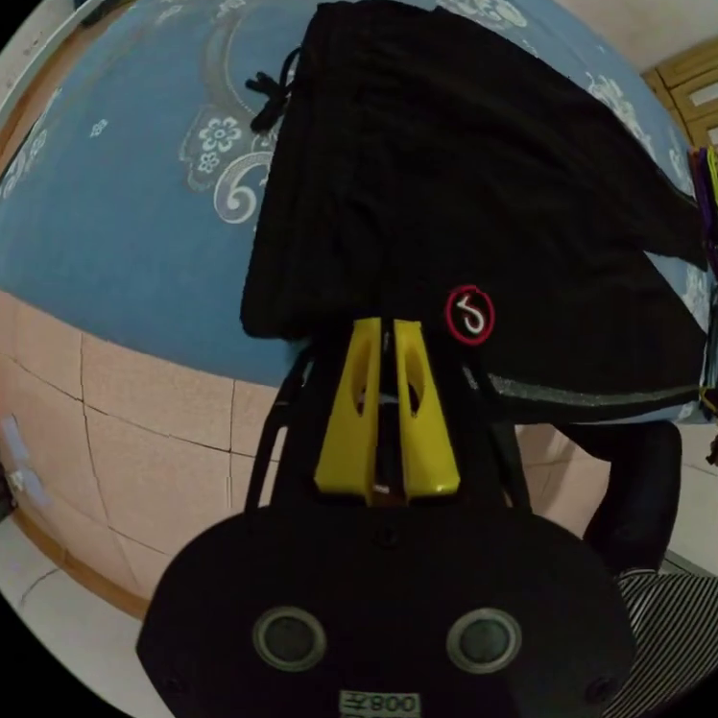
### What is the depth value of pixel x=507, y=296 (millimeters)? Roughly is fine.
182

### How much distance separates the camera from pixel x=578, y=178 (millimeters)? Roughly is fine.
171

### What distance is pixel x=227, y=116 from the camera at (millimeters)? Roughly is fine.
147

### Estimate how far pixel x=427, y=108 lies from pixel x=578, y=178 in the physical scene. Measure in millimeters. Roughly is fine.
173

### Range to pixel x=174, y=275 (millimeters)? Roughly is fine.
166

